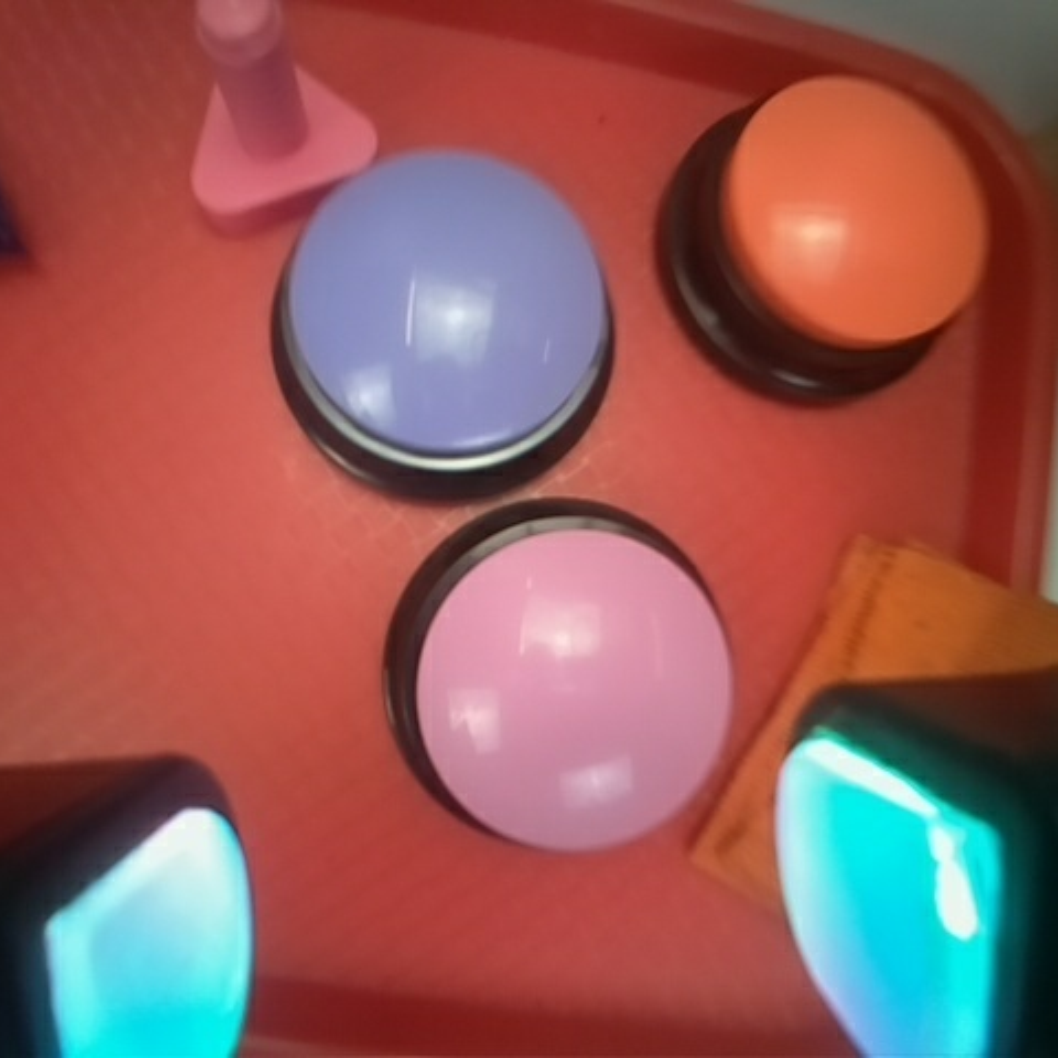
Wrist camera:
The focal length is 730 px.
**To pick up the orange button at column 851, row 197, how wide is it across? A rough figure will do.**
70 mm

**how wide would u say the lavender-blue button at column 439, row 320 is
A rough figure will do.**
78 mm

**How far from the camera would you say the pink button at column 563, row 706 is? A rough figure will do.**
158 mm

**Which one is closer to the lens, the lavender-blue button at column 439, row 320 or the orange cloth, in this image?**
the lavender-blue button

**How far do you reckon the lavender-blue button at column 439, row 320 is from the orange cloth at column 904, row 611? A rough figure will do.**
141 mm

